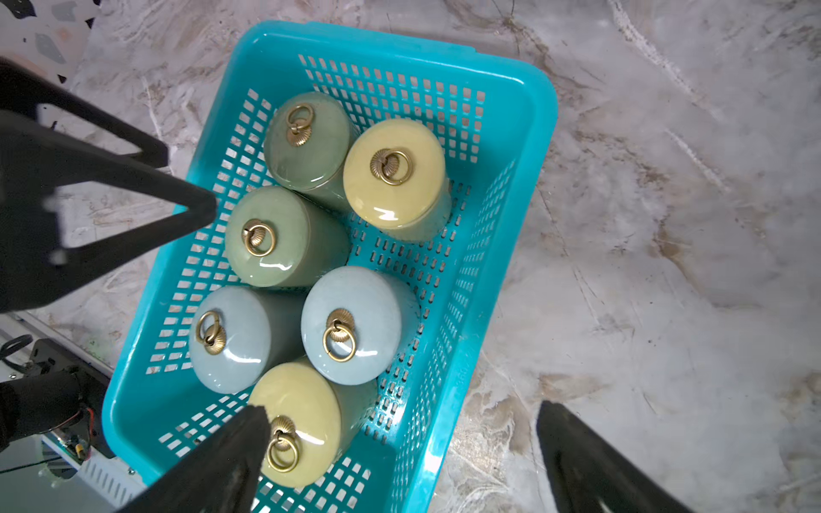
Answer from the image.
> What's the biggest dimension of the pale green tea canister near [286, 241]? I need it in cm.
I'd guess 10.6 centimetres.
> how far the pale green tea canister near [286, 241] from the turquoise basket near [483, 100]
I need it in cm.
Around 17.8 centimetres.
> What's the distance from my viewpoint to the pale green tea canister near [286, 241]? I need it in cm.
22.6 centimetres.
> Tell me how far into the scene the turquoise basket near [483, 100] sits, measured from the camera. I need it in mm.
Depth: 209 millimetres.
